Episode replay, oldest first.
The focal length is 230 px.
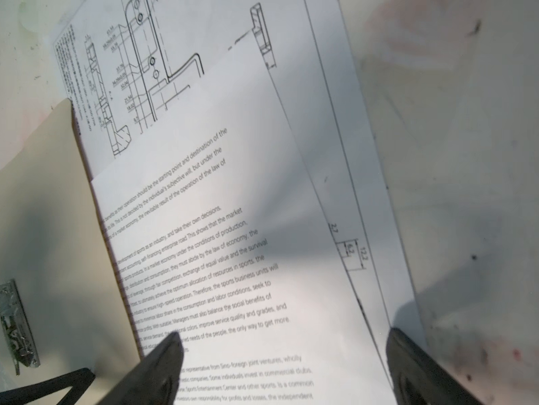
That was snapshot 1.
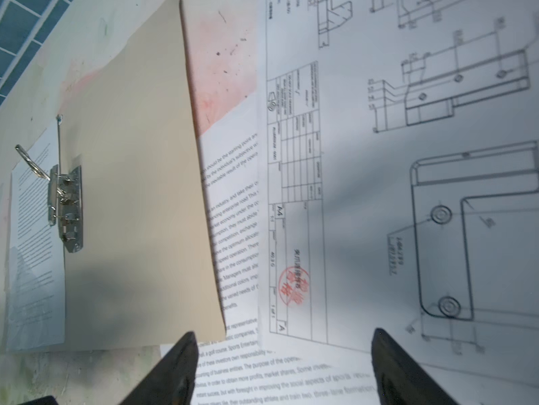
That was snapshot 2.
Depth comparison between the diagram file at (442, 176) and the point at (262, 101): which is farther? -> The point at (262, 101).
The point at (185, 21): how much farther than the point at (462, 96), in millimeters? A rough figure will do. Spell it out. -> One hundred twenty-one millimetres.
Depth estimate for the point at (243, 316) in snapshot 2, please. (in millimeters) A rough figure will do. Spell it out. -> One hundred fifty-eight millimetres.
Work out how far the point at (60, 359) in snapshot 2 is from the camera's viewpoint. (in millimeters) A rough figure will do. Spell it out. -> Two hundred ninety millimetres.
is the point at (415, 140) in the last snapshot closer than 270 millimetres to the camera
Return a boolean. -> True
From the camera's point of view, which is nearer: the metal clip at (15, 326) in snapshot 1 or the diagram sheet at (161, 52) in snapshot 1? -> The diagram sheet.
